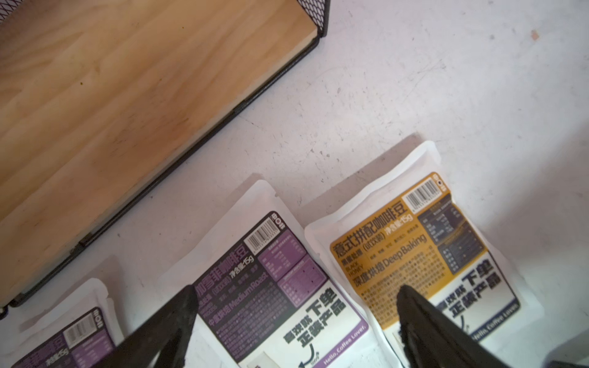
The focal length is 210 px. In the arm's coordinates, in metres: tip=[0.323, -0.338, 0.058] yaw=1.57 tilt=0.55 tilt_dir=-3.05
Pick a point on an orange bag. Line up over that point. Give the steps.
Orange bag: at (424, 248)
Going straight down, the gripper lands at: (298, 269)
Offset right in the image ≈ 0.077 m
Offset up in the image ≈ 0.014 m
Image right, in the arm's axes = (cos(yaw), sin(yaw)) = (cos(1.57), sin(1.57)) = (0.001, 1.000)
Image up, in the arm's axes = (-sin(yaw), cos(yaw)) = (-1.000, 0.001)
Move = offset right · image right + offset up · image up = 0.077 · (0.001, 1.000) + 0.014 · (-1.000, 0.001) = (-0.014, 0.077) m
Target = tip + move = (0.323, -0.338) + (-0.014, 0.077) = (0.309, -0.261) m
Length of the move = √((-0.014)² + 0.077²) = 0.078 m
Lined up before the move (within 0.02 m)? 0.078 ≥ 0.02, so no
